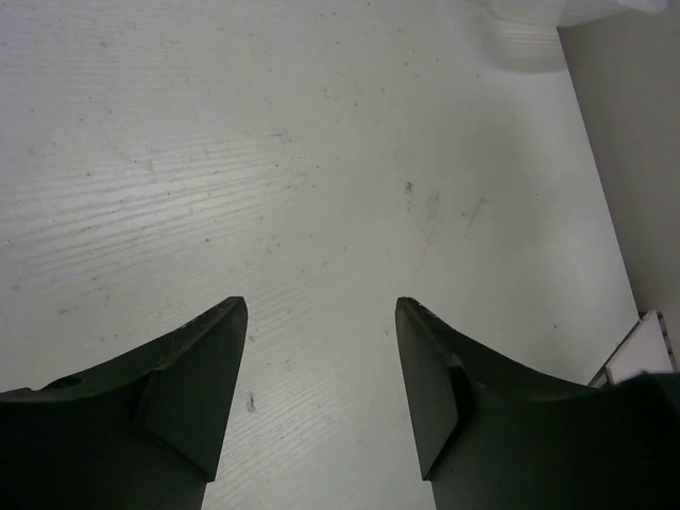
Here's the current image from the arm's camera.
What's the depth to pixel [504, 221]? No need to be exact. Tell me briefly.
Pixel [504, 221] sits about 40cm away.
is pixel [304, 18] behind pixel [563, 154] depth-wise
no
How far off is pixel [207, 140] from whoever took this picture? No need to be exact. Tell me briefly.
23cm from the camera.
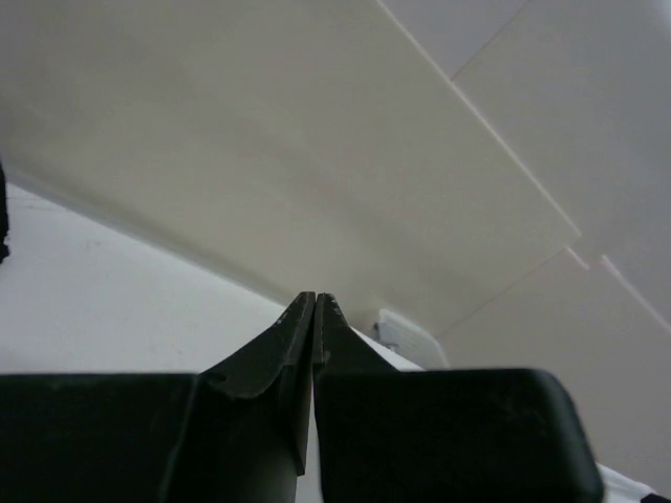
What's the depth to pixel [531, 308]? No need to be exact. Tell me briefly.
Pixel [531, 308] sits about 96cm away.
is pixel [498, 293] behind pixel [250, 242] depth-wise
yes
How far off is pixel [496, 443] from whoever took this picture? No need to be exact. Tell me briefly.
3cm from the camera.
